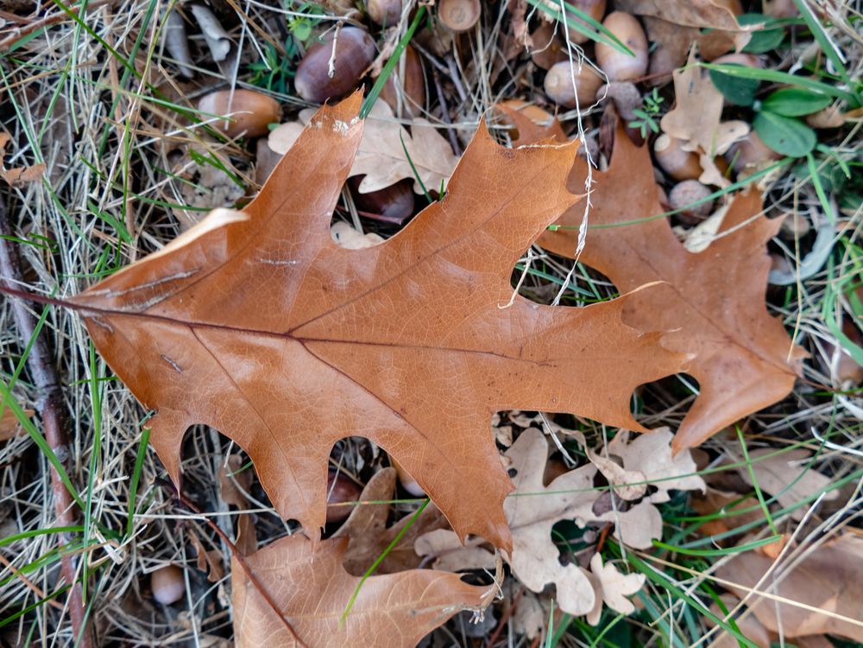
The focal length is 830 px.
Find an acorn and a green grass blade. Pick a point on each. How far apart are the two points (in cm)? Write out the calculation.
Acorn: at (343, 65), depth ≈ 21.0 cm
Green grass blade: at (381, 561), depth ≈ 21.1 cm
Gap in the image plane ≈ 12.6 cm
Depth gap = 21.1 - 21.0 = 0.1 cm
Total distance = √(gap in the image plane² + depth gap²) = √(12.6² + 0.1²) = 12.6 cm
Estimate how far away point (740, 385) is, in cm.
22.0
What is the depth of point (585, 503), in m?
0.221
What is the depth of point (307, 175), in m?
0.173
